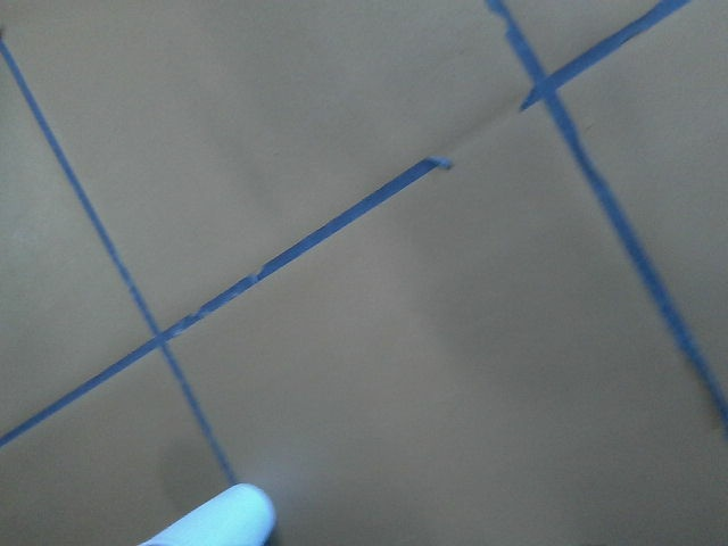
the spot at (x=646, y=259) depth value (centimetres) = 34
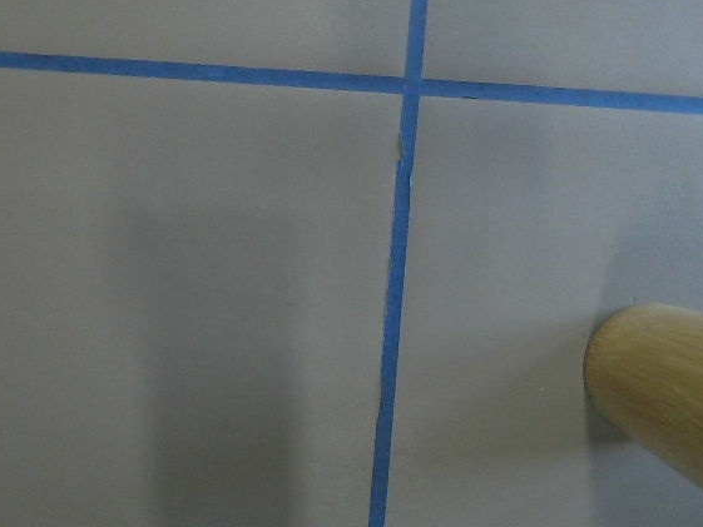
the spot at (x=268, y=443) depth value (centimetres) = 36
